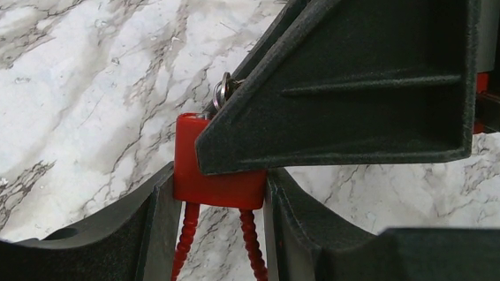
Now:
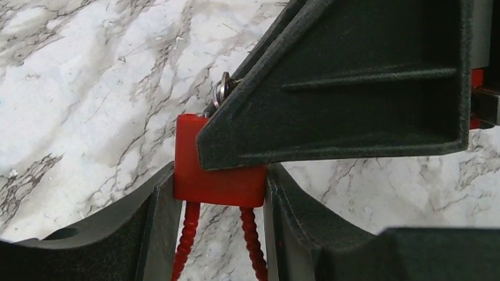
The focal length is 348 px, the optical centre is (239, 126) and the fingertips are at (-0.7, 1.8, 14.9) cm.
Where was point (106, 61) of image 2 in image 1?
[99, 63]
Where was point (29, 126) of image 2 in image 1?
[19, 132]
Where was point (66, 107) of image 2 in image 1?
[58, 112]
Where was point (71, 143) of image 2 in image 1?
[64, 149]
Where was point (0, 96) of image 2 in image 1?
out of view
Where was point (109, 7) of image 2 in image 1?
[101, 6]
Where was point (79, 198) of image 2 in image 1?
[71, 207]
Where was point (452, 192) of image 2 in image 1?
[458, 197]
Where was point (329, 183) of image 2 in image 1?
[331, 189]
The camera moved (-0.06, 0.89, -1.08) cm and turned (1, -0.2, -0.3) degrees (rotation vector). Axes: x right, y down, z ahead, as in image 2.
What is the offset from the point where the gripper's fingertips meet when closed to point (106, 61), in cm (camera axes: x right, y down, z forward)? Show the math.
Match in image 1: (99, 63)
Lens distortion: small
Without the rotation = (99, 63) rotated by (-1, 0.2, 0.3) degrees = (101, 69)
Disparity in y = 69 − 61 = 8 px, too small to triangulate
Depth by eye ≈ 32.0 cm
Right of the camera = (x − centre x) × depth ÷ focal length = (106 − 239) × 32.0 ÷ 348 = -12.2 cm
Down from the camera = (y − centre y) × depth ÷ focal length = (61 − 126) × 32.0 ÷ 348 = -6.0 cm
Offset = (right, down, depth) − fingertips = (-12.2, -6.0, 32.0) − (-0.7, 1.8, 14.9) = (-11.5, -7.8, 17.1) cm
If I closed now, would that point be between the fingertips? no
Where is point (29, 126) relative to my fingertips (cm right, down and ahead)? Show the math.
Match in image 1: (19, 132)
Lens distortion: small
Without the rotation = (19, 132) rotated by (-1, 0.2, 0.3) degrees = (21, 137)
Disparity in y = 137 − 126 = 11 px
Pixels from centre = 137 − 126 = 11 px
Depth = (focal length × move down − pixels from centre × move ahead) ÷ disparity = (348 × 0.89 − 11 × (-1.08)) ÷ 11 = (309.72 − (-11.88)) ÷ 11 = 321.6 ÷ 11 = 29.2 cm
Right of the camera ≈ -17.8 cm
Down from the camera ≈ 0.0 cm
Offset = (right, down, depth) − fingertips = (-17.8, 0.0, 29.2) − (-0.7, 1.8, 14.9) = (-17.1, -1.8, 14.3) cm
If I closed now, would that point be between the fingertips? no
